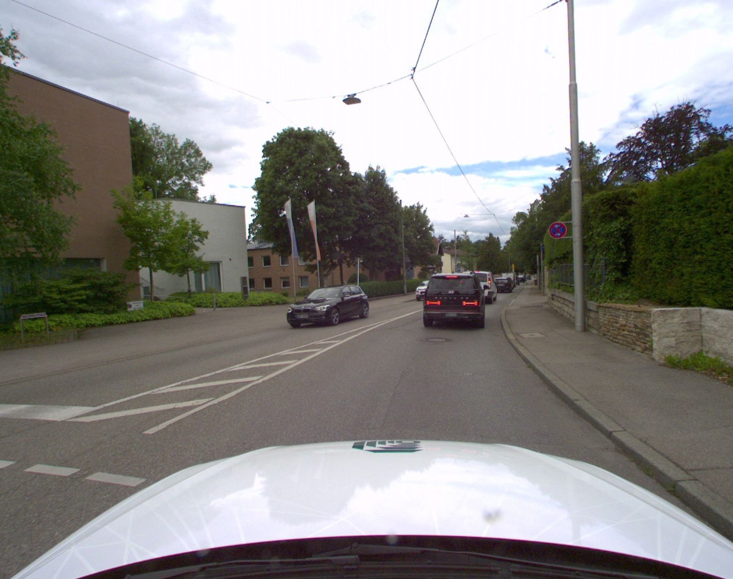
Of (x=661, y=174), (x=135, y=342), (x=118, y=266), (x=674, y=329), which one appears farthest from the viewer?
(x=118, y=266)

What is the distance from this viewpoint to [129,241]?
2109cm

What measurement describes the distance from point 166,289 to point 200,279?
253cm

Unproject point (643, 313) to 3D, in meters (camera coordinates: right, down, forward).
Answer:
(4.84, 0.42, 7.11)

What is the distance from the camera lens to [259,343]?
11038mm

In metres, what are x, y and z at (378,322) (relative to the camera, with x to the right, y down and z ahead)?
(0.43, 1.13, 14.78)

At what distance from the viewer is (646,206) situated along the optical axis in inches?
324

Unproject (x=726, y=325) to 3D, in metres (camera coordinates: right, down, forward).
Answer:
(5.32, 0.52, 5.97)

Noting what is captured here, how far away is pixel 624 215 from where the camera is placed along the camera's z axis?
958 cm

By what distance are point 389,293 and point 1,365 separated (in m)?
29.3

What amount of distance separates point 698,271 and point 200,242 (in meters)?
25.9

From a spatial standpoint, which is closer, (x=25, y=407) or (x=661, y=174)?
(x=25, y=407)

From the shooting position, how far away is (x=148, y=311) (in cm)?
1870

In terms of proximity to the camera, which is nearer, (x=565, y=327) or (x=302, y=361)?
(x=302, y=361)

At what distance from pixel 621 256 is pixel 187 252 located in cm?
2717

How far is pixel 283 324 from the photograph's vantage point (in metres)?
16.4

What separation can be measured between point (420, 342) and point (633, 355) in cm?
453

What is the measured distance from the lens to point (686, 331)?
6583mm

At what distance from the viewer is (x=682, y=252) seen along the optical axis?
7.15 metres

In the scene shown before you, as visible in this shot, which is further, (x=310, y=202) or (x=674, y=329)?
(x=310, y=202)

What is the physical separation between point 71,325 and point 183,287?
13773 millimetres

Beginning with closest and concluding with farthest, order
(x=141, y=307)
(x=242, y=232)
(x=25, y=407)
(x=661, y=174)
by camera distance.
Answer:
(x=25, y=407)
(x=661, y=174)
(x=141, y=307)
(x=242, y=232)

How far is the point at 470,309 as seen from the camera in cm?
1188
